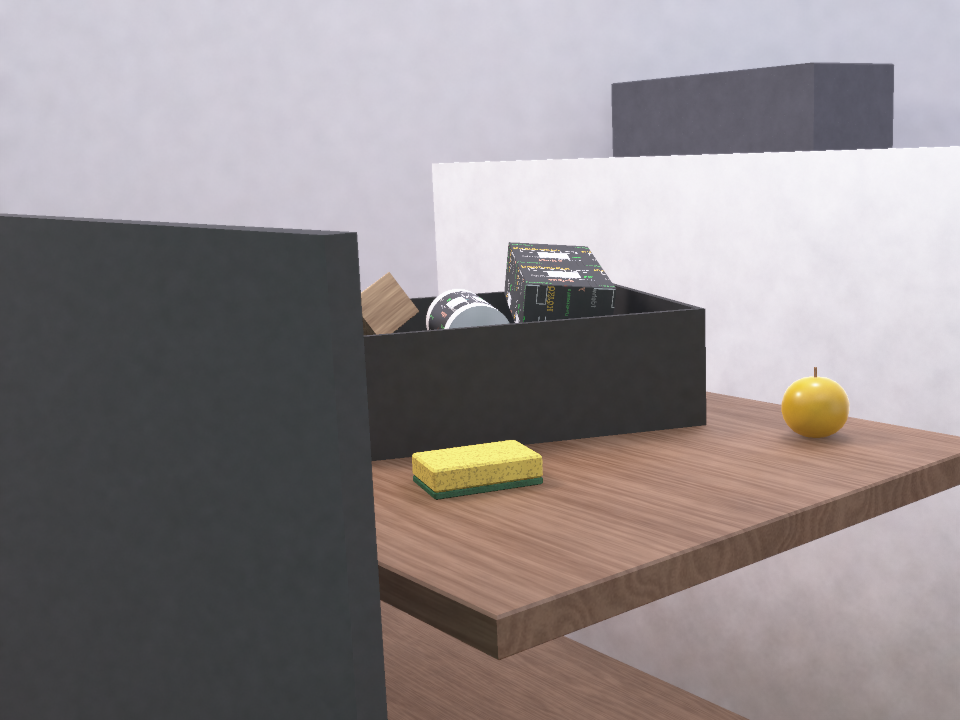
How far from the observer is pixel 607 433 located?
3.796 feet

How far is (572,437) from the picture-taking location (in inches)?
45.21

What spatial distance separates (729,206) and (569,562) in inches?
40.30

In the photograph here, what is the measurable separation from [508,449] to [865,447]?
336 mm

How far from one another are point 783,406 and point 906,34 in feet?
11.01

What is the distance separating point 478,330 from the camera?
1.11 m

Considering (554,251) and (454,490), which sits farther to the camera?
(554,251)

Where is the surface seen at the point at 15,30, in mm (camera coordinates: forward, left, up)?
(4359, 1748, 1240)

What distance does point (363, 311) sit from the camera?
1171mm

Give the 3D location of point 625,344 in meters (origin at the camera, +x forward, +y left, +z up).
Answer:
(1.146, -0.144, 0.015)

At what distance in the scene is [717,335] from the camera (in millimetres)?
1769

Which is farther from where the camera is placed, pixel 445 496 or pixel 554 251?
pixel 554 251

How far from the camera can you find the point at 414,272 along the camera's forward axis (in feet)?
14.31

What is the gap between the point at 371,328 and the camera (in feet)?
3.84

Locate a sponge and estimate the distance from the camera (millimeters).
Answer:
(476,469), 977 millimeters

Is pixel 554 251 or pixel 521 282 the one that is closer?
pixel 521 282

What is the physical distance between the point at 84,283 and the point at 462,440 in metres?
0.39

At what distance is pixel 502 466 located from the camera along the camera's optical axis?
3.230 feet
